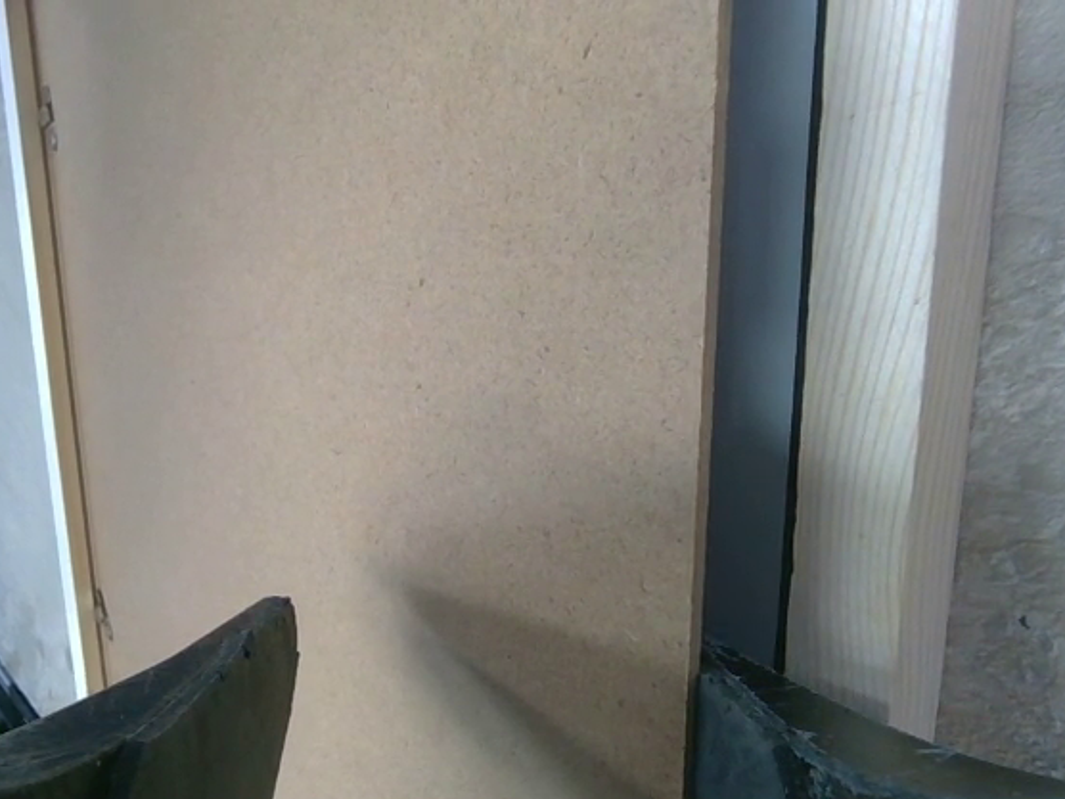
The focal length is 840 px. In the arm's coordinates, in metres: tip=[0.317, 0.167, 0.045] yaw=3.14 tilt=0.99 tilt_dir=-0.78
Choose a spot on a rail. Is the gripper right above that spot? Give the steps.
Rail: pixel (878, 345)
Going straight down, the gripper lands at: (481, 611)
Offset right in the image ≈ 0.059 m
Offset up in the image ≈ 0.049 m
Image right, in the arm's axes = (cos(yaw), sin(yaw)) = (cos(3.14), sin(3.14)) = (-1.000, 0.002)
Image up, in the arm's axes = (-sin(yaw), cos(yaw)) = (-0.002, -1.000)
Move = offset right * image right + offset up * image up = 0.059 * (-1.000, 0.002) + 0.049 * (-0.002, -1.000) = (-0.059, -0.049) m
New position = tip + move = (0.317, 0.167) + (-0.059, -0.049) = (0.258, 0.118) m
Length of the move = sqrt((-0.059)^2 + (-0.049)^2) = 0.077 m
Lined up (within 0.02 m)? 0.077 >= 0.02, so no
